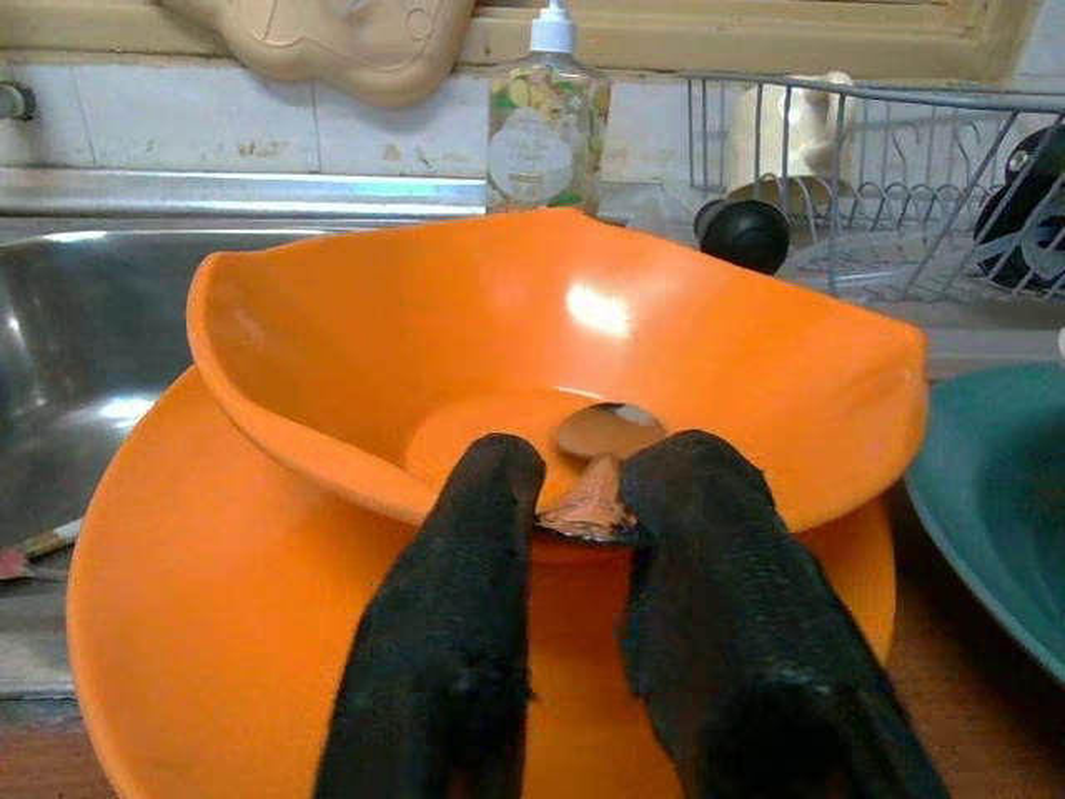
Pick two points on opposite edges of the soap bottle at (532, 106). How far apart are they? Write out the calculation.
Real size ~ 7.8 cm
Edges: (489, 105), (607, 109)
Size in the image = sqrt((607 - 489)**2 + (109 - 105)**2) = 118 px
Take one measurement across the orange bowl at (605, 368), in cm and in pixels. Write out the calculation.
Real size ~ 18.5 cm
Edges: (196, 361), (923, 374)
Size in the image = sqrt((923 - 196)**2 + (374 - 361)**2) = 727 px
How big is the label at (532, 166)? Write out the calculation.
Real size ~ 5.8 cm
Edges: (499, 131), (559, 194)
Size in the image = sqrt((559 - 499)**2 + (194 - 131)**2) = 87 px
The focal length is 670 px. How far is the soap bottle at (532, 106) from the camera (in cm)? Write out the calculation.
Depth = focal length * real size / size in the image = 670 * 7.8 / 118 = 44.3 cm
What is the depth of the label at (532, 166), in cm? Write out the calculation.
Depth = focal length * real size / size in the image = 670 * 5.8 / 87 = 44.7 cm
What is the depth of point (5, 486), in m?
0.45
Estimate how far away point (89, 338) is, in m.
0.50
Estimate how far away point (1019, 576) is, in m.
0.16
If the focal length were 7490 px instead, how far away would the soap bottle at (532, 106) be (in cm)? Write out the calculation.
Depth = focal length * real size / size in the image = 7490 * 7.8 / 118 = 495.1 cm
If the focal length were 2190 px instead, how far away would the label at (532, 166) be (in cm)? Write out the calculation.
Depth = focal length * real size / size in the image = 2190 * 5.8 / 87 = 146.0 cm
